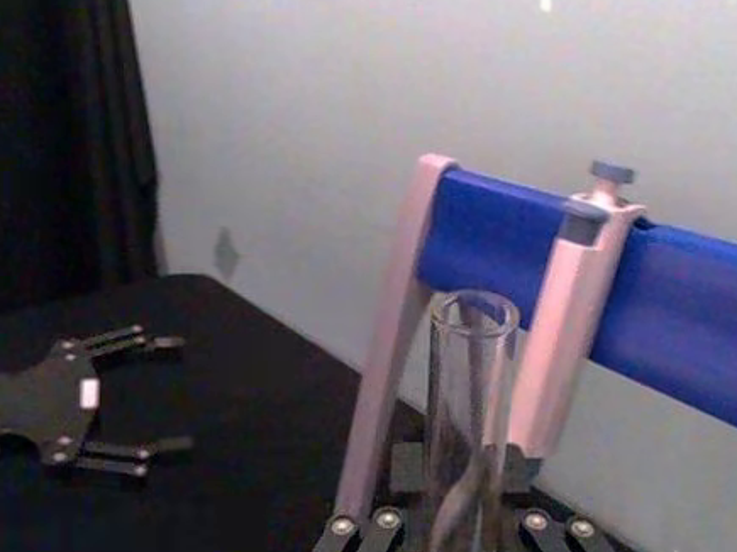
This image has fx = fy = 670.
Depth check: is the spot at pixel 110,441 in front of the spot at pixel 202,34 from the camera's point of view?
(A) Yes
(B) No
A
Which sits in front relative to the camera, the spot at pixel 414,502 or the spot at pixel 712,180?
(A) the spot at pixel 414,502
(B) the spot at pixel 712,180
A
Which is closer to where the photo was taken from, the spot at pixel 536,417 or the spot at pixel 110,55?
(A) the spot at pixel 110,55
(B) the spot at pixel 536,417
B
Find the distance between the spot at pixel 697,339 and the spot at pixel 110,441.
(A) 83 centimeters
(B) 30 centimeters
(C) 50 centimeters
(D) 137 centimeters
C
The spot at pixel 697,339 is how far from the camera?
(A) 47 centimeters
(B) 15 centimeters
(C) 8 centimeters
(D) 26 centimeters
D
Tell me how far it is between the spot at pixel 536,417 and the spot at pixel 202,34.
(A) 141 centimeters
(B) 65 centimeters
B
